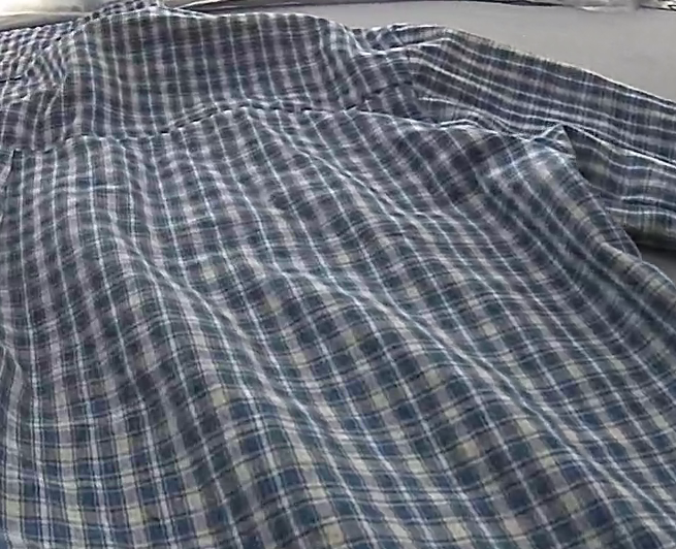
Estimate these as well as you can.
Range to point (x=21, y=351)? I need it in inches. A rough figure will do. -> Maybe 9 inches.
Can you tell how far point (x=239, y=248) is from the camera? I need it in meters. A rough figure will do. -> Its depth is about 0.29 meters.
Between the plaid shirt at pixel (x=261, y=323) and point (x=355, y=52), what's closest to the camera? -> Going with the plaid shirt at pixel (x=261, y=323).
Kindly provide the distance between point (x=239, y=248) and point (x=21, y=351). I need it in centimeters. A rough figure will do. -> Close to 9 centimeters.
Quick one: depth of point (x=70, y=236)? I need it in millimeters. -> About 280 millimeters from the camera.
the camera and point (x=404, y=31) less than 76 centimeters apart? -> Yes
